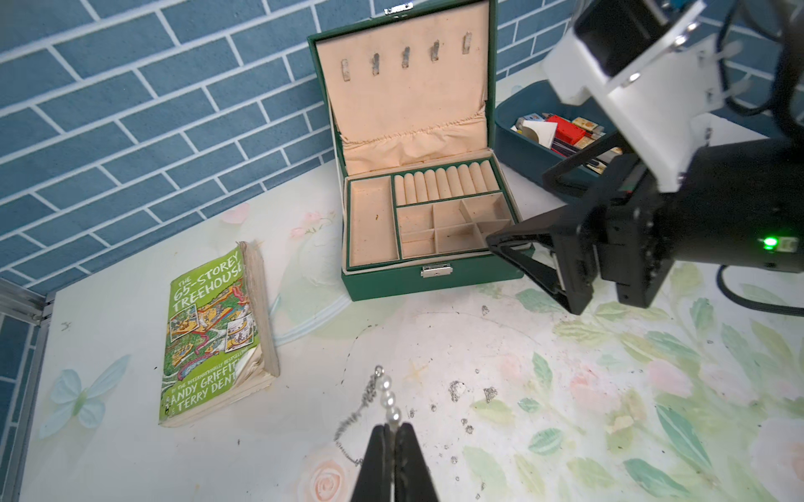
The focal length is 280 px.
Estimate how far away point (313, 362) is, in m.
0.351
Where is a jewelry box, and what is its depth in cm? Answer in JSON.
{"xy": [391, 285], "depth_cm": 36.2}
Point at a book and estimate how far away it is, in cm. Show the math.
Location: (208, 339)
Edges: (165, 340), (270, 324)
Span in pixels = sqrt((270 - 165)^2 + (340 - 324)^2) = 106 px
Real span ≈ 13.7 cm
Depth = focal length * real span / span in pixels = 280 * 13.7 / 106 = 36.2 cm
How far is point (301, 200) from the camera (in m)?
0.514
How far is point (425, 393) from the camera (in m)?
0.316
